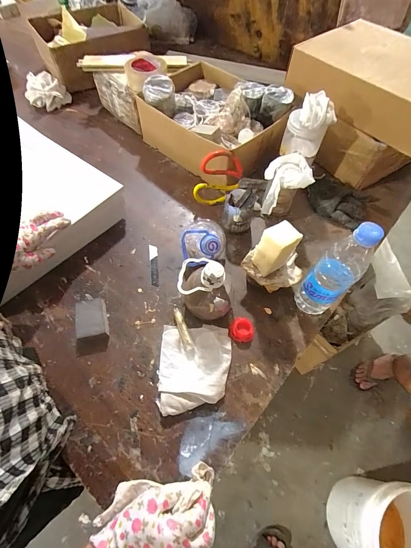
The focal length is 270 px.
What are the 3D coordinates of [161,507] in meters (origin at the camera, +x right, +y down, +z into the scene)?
(-0.054, 0.286, 0.331)

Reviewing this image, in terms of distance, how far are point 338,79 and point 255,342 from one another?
0.58m

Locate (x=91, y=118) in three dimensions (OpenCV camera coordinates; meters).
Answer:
(-0.335, -0.457, 0.793)

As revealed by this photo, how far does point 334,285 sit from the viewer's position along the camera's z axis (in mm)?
426

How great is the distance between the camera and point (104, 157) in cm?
72.2

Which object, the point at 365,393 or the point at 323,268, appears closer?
the point at 323,268

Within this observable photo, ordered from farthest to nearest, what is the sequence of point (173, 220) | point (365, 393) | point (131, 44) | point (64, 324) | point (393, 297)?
1. point (365, 393)
2. point (393, 297)
3. point (131, 44)
4. point (173, 220)
5. point (64, 324)

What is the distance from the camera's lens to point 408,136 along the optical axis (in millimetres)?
526

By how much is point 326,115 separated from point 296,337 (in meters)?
0.44

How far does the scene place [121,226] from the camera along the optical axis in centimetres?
60.4

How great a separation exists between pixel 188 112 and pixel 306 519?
1.38 metres

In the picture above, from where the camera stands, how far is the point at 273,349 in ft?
1.59

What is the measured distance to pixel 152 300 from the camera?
1.719ft

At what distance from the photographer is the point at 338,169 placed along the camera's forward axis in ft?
2.21

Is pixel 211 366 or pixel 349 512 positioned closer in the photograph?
pixel 211 366

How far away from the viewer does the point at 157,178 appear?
688mm

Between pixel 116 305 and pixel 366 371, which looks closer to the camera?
pixel 116 305

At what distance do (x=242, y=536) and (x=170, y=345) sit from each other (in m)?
0.95

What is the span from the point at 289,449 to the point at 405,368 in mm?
542

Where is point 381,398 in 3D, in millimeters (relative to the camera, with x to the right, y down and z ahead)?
(744, 528, 1140)

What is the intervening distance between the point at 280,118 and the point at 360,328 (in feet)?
2.63

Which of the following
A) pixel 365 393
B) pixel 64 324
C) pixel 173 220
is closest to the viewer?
pixel 64 324

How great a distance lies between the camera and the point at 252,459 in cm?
104.9
